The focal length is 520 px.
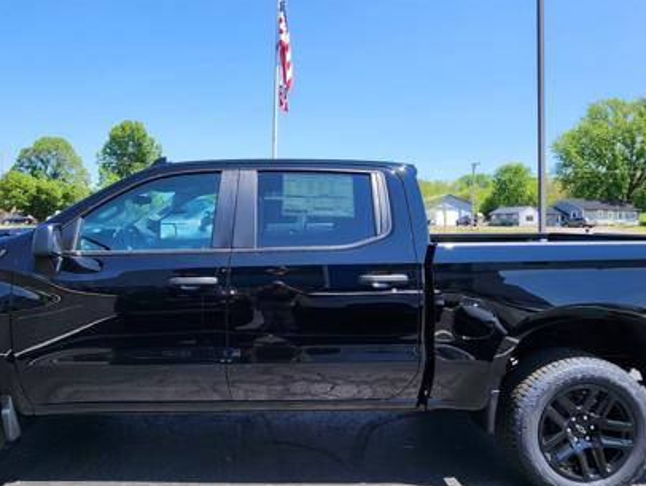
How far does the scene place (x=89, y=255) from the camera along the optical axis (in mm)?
2762

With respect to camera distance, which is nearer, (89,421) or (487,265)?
(487,265)

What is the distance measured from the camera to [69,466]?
318cm

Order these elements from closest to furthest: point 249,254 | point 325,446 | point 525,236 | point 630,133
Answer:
point 249,254, point 325,446, point 525,236, point 630,133

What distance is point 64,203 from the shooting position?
68.4m

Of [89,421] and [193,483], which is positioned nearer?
[193,483]

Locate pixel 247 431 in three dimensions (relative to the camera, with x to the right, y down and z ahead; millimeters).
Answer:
(-554, 1350, 3801)

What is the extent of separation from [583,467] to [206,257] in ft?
7.83

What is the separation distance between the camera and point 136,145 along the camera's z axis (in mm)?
64855

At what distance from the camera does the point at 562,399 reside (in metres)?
3.11

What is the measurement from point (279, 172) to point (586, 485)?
7.98ft

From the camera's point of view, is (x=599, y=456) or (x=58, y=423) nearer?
(x=599, y=456)

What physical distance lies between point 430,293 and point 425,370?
1.42 ft

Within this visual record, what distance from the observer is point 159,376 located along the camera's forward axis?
9.19ft

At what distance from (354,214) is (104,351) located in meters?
1.57

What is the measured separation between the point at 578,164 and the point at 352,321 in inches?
3098

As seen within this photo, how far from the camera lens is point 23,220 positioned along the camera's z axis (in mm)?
58981

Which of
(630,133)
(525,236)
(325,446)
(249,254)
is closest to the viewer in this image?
(249,254)

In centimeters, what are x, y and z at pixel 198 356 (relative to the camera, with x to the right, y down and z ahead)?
(-68, 61, 280)

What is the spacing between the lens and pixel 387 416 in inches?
166

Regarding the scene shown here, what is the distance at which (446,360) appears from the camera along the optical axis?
9.73 feet

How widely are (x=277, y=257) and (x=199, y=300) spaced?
0.48 meters

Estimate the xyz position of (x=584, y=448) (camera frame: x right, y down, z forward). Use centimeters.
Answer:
(144, 113, 310)
